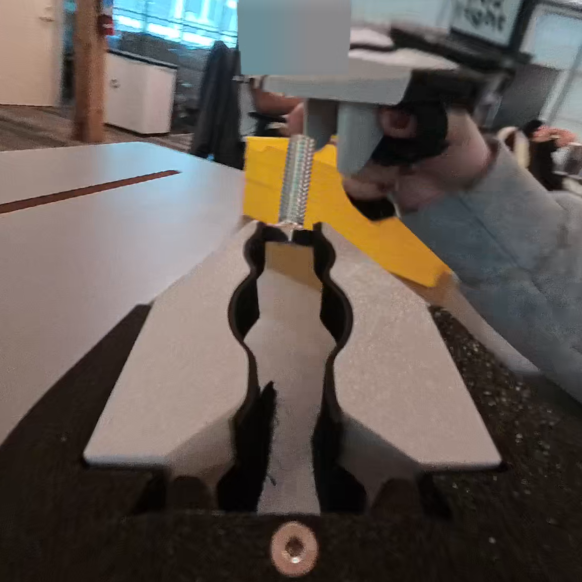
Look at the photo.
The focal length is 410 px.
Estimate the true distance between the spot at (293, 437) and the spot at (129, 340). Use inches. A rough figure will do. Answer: 6in.
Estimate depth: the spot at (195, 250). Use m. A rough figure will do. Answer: 0.41m.
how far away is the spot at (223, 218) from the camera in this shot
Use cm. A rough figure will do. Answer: 52cm.
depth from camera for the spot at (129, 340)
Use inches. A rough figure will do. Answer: 3in.
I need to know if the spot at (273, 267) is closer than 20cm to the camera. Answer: No.
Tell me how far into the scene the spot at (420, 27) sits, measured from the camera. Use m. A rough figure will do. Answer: 0.22m.
